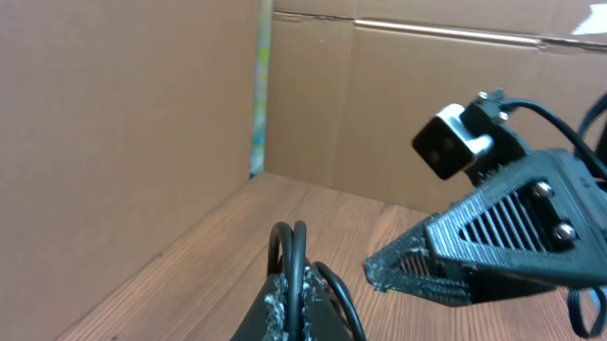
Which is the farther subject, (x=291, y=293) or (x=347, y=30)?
(x=347, y=30)

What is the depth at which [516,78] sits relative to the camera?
2.308ft

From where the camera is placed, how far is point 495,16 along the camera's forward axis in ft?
2.22

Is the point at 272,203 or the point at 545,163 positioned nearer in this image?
the point at 545,163

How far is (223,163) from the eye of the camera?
808 mm

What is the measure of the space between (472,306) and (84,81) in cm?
71.3

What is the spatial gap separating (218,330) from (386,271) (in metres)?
0.39

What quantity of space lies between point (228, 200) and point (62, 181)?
443 mm

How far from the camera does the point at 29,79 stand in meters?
0.36

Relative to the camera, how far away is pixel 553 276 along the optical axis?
142mm

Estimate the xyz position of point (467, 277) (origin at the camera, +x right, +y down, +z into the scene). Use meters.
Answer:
(0.111, 0.072, 0.223)

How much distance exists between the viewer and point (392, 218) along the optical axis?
2.751 feet

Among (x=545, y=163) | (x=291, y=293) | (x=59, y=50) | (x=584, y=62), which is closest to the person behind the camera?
(x=291, y=293)

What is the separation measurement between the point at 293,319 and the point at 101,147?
49.6cm

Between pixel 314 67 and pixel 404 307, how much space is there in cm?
58.7

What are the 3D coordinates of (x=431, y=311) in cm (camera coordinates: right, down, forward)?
(22.3, 24.7, 57.6)

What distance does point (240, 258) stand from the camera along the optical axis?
0.66 m

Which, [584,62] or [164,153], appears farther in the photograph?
[584,62]

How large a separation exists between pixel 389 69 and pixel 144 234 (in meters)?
0.63

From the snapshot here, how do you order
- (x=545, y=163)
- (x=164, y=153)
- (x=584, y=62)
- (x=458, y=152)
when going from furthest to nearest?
(x=584, y=62)
(x=164, y=153)
(x=458, y=152)
(x=545, y=163)

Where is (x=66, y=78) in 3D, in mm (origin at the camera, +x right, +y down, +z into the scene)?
(-292, -114, 403)

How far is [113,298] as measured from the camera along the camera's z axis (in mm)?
537

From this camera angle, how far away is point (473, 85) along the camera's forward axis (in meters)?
0.74
